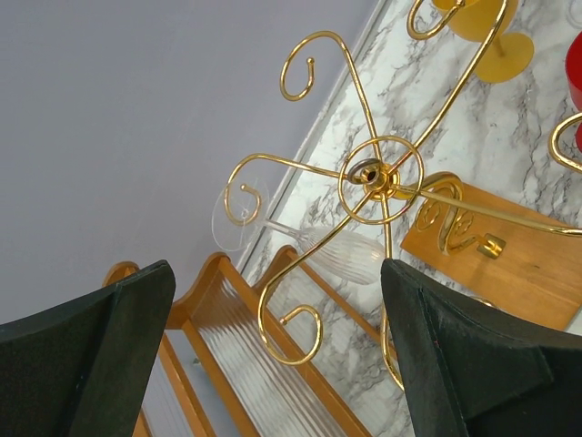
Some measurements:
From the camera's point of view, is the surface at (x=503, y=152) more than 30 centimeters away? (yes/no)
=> yes
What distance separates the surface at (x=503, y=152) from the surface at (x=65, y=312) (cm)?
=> roughly 52.6 centimeters
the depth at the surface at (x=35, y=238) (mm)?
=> roughly 505 millimeters
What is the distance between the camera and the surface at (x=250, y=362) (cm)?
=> roughly 51.9 centimeters
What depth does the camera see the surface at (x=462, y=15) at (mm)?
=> roughly 391 millimeters
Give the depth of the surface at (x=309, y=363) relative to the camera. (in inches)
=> roughly 16.4 inches
